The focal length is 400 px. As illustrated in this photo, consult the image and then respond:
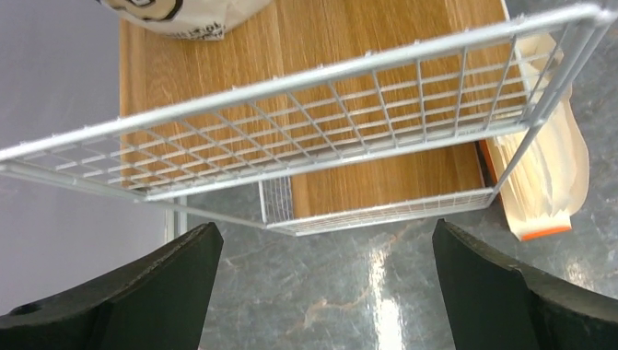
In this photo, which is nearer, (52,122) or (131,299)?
(131,299)

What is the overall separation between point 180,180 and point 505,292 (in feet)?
0.502

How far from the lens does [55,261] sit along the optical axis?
0.376 m

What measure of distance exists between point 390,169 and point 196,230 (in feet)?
0.977

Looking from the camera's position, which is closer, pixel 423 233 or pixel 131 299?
pixel 131 299

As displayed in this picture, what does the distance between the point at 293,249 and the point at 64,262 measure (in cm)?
21.8

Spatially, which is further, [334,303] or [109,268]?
[109,268]

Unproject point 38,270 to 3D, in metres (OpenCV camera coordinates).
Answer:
(-0.238, 0.084, 0.360)

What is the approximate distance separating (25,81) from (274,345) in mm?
344

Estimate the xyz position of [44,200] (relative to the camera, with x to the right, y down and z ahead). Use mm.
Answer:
(-241, 23, 374)

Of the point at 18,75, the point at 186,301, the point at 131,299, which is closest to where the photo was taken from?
the point at 131,299

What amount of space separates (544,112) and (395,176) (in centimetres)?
25.3

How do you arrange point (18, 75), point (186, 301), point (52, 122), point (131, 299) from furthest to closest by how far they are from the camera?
point (52, 122) → point (18, 75) → point (186, 301) → point (131, 299)

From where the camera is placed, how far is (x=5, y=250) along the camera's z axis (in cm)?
33.6

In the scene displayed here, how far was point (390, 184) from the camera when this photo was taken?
400mm

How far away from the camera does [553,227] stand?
34.9 cm

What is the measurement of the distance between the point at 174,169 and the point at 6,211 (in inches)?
9.71

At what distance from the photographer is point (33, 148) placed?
13.6cm

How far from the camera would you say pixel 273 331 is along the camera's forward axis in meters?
0.414

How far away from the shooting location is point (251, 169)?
18.9 cm

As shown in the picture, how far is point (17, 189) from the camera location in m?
0.352

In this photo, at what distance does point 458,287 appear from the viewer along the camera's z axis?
118 mm

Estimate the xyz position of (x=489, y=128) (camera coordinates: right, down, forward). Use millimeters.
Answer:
(75, -19, 162)
